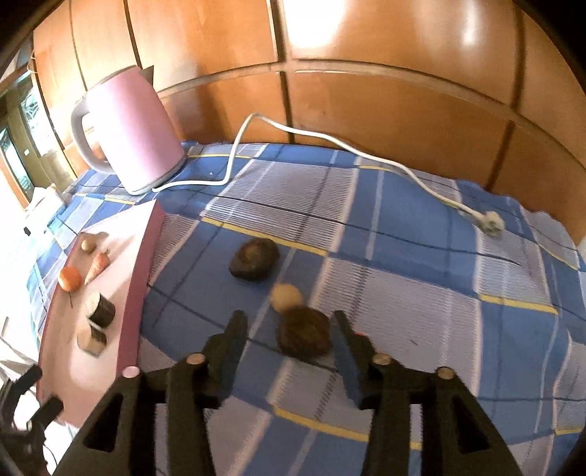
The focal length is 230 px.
Answer this for the image: the small pale fruit seen at (x=286, y=296) closer to the camera than the blue checked cloth seen at (x=403, y=227)? Yes or no?
Yes
Next, the distance between the point at (x=252, y=419) and the point at (x=384, y=118).
About 41 cm
What's the z-distance of the point at (x=149, y=109) from the camera?
About 26 cm
depth of the point at (x=356, y=395)
About 6 cm
Is the point at (x=398, y=321) more distant from the camera than 8 cm? Yes or no?
Yes
how far the blue checked cloth seen at (x=403, y=227) from the small pale fruit seen at (x=286, y=296)
About 16 cm
is the point at (x=191, y=359) further away than 4 cm from cam
Yes or no?
Yes
How distant is the point at (x=191, y=359) from the point at (x=149, y=109)?
About 39 cm
